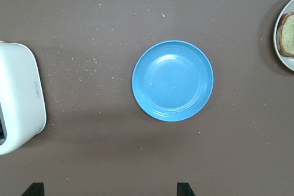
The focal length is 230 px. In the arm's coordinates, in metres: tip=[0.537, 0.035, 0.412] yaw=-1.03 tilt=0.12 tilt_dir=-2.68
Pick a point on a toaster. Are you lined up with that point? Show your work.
Toaster: pixel (19, 93)
Where the gripper would land: (123, 92)
Offset right in the picture ≈ -0.202 m
Offset up in the picture ≈ 0.022 m
Picture right, in the arm's axes = (cos(yaw), sin(yaw)) = (cos(-1.03), sin(-1.03)) = (0.515, -0.857)
Picture up, in the arm's axes = (-sin(yaw), cos(yaw)) = (0.857, 0.515)
Move = offset right · picture right + offset up · picture up = -0.202 · (0.515, -0.857) + 0.022 · (0.857, 0.515) = (-0.085, 0.184) m
New position = tip + move = (0.537, 0.035) + (-0.085, 0.184) = (0.452, 0.219) m
Length of the move = √((-0.085)² + 0.184²) = 0.203 m
Lined up (within 0.02 m)? 0.203 ≥ 0.02, so no
